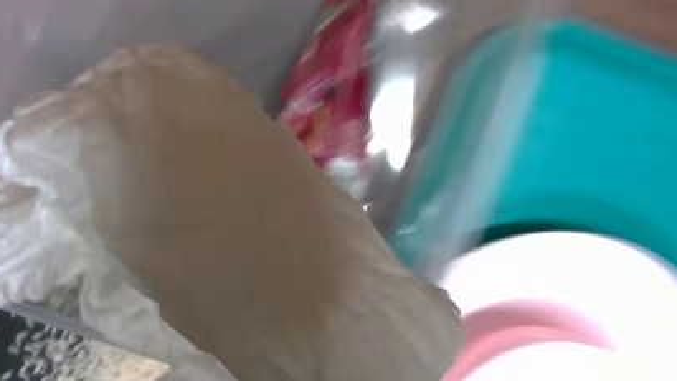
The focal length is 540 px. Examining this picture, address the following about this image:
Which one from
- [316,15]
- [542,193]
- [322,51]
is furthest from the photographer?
[542,193]

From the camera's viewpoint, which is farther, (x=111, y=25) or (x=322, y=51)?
(x=111, y=25)

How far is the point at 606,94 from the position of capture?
283 millimetres

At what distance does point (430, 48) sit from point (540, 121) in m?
0.072

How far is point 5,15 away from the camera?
273 mm

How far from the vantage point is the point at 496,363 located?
295mm

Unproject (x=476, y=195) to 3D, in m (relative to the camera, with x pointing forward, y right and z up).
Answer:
(0.291, 0.075, -0.003)

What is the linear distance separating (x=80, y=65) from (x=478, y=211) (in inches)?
8.87

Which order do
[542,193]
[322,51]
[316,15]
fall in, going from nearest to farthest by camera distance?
[322,51], [316,15], [542,193]

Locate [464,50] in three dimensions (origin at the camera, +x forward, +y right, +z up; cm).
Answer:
(27.6, 6.5, 7.3)

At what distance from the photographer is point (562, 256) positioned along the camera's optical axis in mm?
283

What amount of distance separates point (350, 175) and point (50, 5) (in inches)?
7.02

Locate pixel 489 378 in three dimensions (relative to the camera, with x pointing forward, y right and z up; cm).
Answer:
(29.8, 8.3, -10.4)

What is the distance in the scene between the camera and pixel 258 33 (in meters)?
0.275

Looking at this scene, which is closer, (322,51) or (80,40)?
(322,51)

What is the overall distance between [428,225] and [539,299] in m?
0.073

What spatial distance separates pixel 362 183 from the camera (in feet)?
0.905

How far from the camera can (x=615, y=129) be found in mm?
286

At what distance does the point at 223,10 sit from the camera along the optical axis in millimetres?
273

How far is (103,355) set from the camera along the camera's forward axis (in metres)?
0.305

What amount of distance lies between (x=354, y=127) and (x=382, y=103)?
0.025 m

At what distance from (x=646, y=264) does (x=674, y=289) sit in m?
0.022
